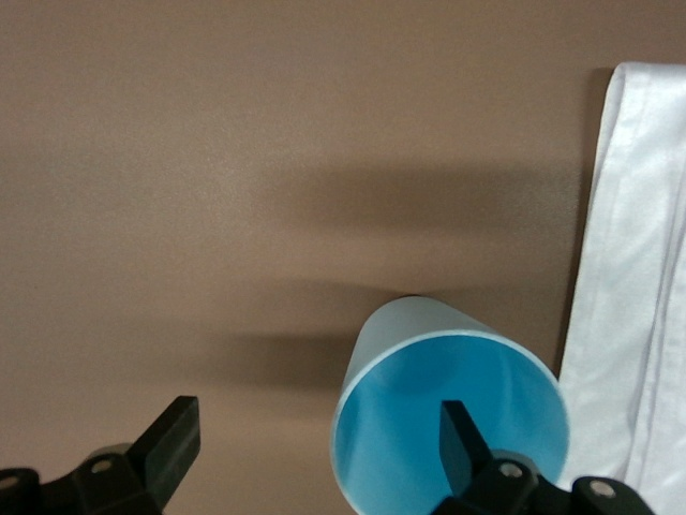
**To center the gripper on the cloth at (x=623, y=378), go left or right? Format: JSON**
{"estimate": "right"}

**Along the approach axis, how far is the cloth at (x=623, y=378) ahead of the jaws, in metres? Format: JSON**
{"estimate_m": 0.047}

